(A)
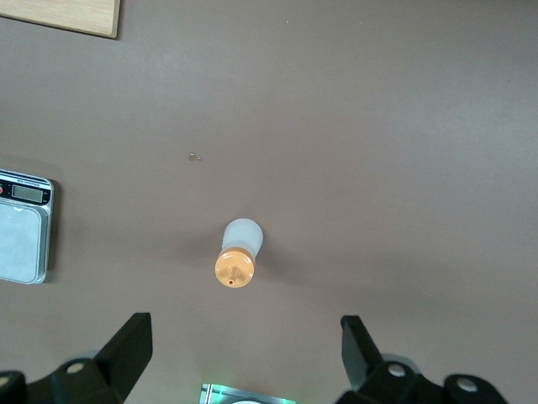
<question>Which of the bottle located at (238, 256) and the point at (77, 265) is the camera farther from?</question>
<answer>The point at (77, 265)</answer>
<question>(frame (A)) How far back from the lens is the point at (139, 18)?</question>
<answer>0.537 m</answer>
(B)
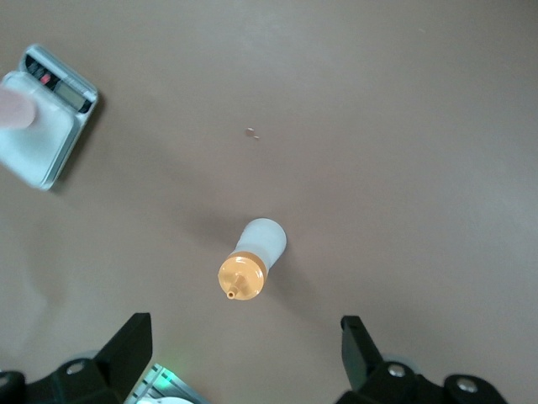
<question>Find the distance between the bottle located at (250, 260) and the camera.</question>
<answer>0.368 m</answer>
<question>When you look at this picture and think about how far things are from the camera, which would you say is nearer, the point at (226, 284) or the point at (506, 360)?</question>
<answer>The point at (226, 284)</answer>
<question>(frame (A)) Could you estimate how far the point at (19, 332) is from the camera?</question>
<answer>0.651 m</answer>
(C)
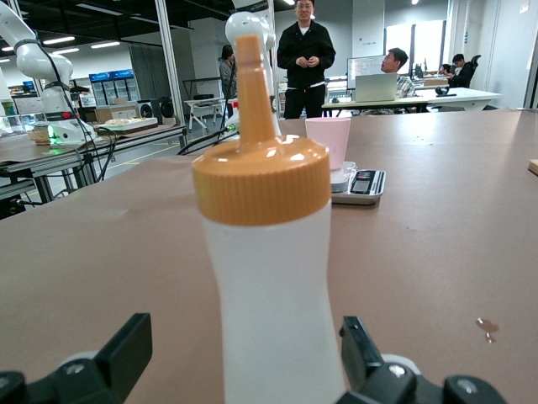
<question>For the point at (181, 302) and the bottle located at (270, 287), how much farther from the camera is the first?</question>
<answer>0.184 m</answer>
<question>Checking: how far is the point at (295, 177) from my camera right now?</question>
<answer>0.105 m</answer>
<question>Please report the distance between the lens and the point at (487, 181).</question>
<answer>0.558 m</answer>
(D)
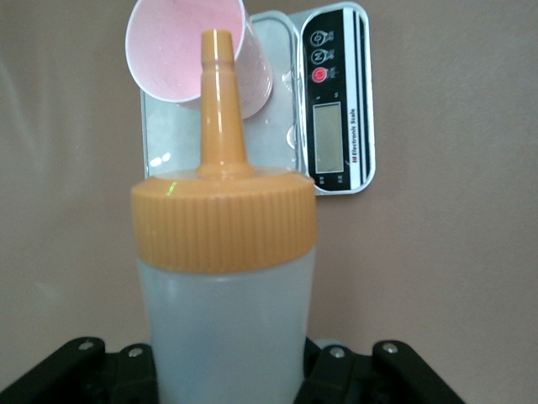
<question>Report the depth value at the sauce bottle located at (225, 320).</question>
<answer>0.075 m</answer>
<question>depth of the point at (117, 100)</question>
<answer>0.347 m</answer>
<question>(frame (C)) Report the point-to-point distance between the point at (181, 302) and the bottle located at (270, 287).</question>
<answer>0.212 m</answer>
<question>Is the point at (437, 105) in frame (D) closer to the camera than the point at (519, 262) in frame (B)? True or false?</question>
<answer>True</answer>
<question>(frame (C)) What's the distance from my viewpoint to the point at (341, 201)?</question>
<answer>0.502 m</answer>
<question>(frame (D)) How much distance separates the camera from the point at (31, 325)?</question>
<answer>0.405 m</answer>
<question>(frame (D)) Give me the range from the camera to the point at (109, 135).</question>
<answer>0.352 m</answer>
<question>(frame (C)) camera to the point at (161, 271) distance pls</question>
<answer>0.357 m</answer>
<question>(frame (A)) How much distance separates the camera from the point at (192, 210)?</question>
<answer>0.593 m</answer>
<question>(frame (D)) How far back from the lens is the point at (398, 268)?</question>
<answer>0.261 m</answer>
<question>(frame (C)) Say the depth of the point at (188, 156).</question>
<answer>0.966 m</answer>
